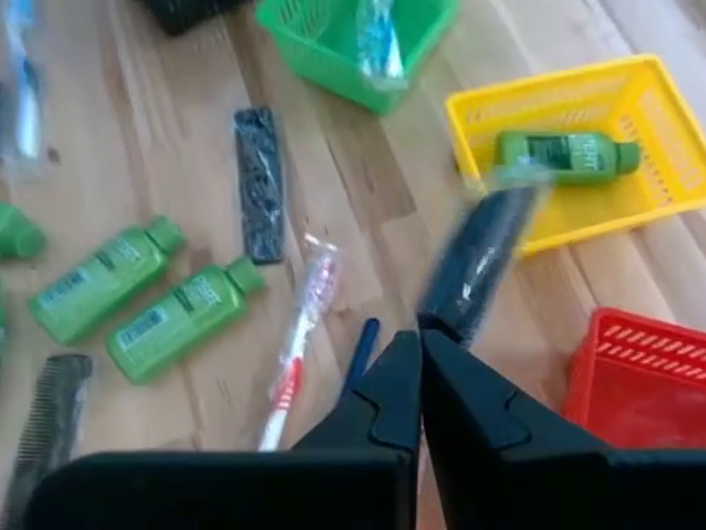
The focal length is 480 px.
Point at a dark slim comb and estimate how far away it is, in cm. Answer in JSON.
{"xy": [49, 436], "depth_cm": 28.0}
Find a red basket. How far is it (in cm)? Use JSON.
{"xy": [675, 387], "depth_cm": 30.2}
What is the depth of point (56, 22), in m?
0.393
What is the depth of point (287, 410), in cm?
28.4
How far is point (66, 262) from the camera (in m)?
0.321
